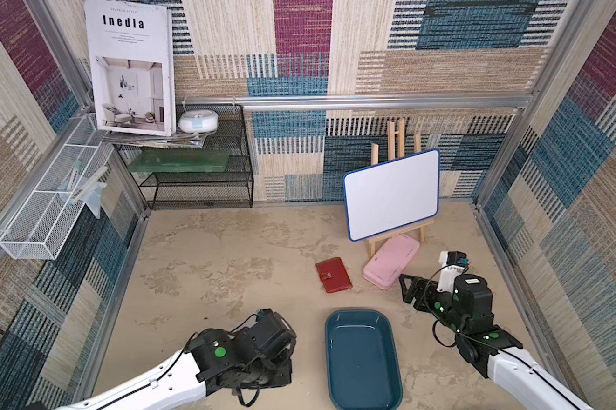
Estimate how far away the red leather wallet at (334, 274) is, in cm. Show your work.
Edge pixels: (327, 259), (341, 290)
Actual span ≈ 10.5 cm
Apparent span = √((341 − 327)² + (290 − 259)²) = 34 px
Focal length ≈ 350 px
Distance = focal length × actual span / apparent span = 350 × 10.5 / 34 = 108.1 cm
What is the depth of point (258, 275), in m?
1.051
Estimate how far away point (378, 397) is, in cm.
81.3
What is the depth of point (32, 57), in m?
0.771
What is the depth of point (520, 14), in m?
0.814
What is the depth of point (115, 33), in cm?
76.8
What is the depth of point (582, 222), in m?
0.827
